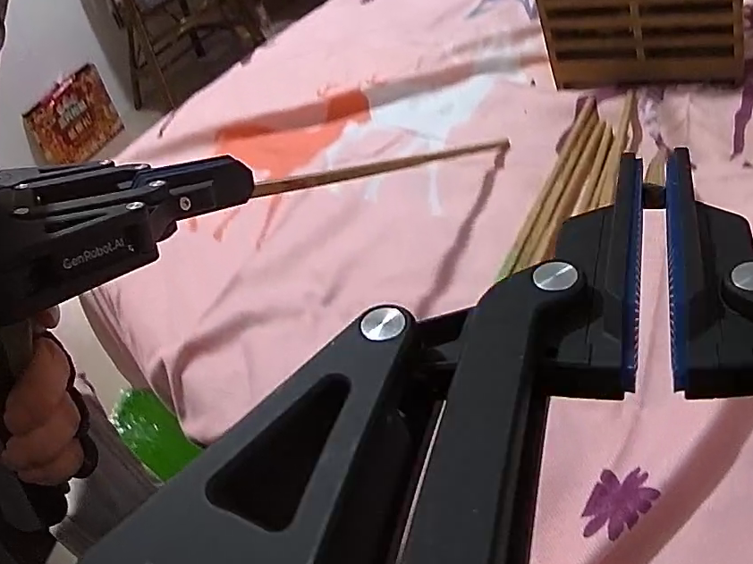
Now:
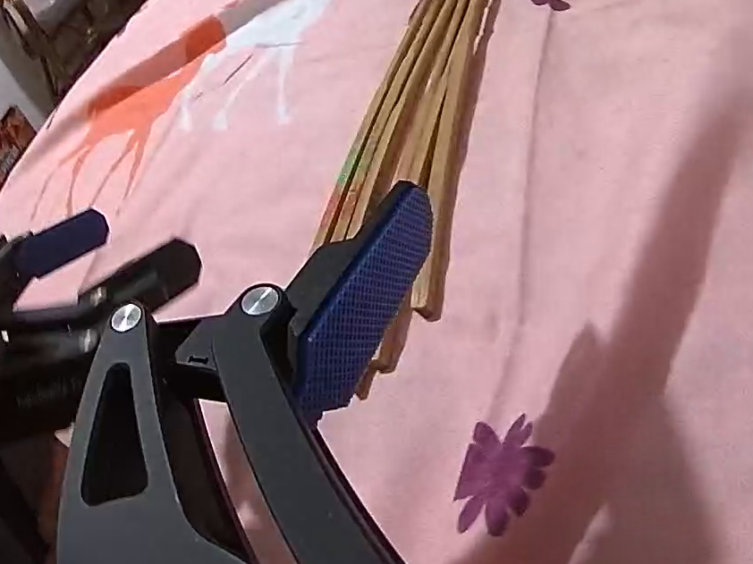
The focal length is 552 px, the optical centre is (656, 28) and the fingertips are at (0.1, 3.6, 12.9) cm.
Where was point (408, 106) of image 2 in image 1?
[558, 230]
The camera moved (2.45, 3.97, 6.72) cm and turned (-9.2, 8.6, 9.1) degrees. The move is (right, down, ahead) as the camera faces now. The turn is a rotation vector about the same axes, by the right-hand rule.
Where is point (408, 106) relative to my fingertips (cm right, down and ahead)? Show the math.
Match in image 1: (558, 230)
Lens distortion: too large to triangulate
Depth by eye: about 21.7 cm
Right of the camera: about -10.6 cm
Down from the camera: about 3.3 cm
From the fingertips = (right, down, depth) - fingertips = (-10.6, 3.3, 21.7) - (0.1, 3.6, 12.9) = (-10.7, -0.3, 8.8) cm
Between the fingers? no
